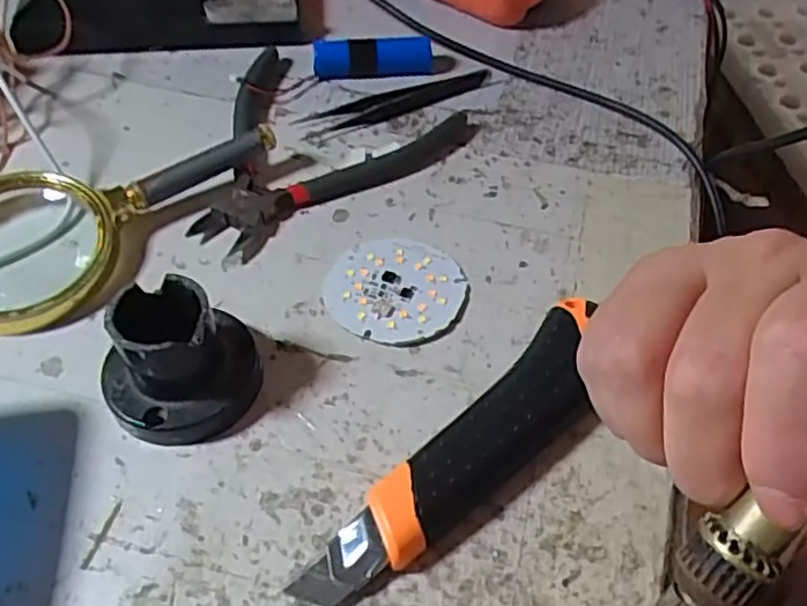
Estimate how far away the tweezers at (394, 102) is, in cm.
39.3
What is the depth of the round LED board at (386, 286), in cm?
32.1
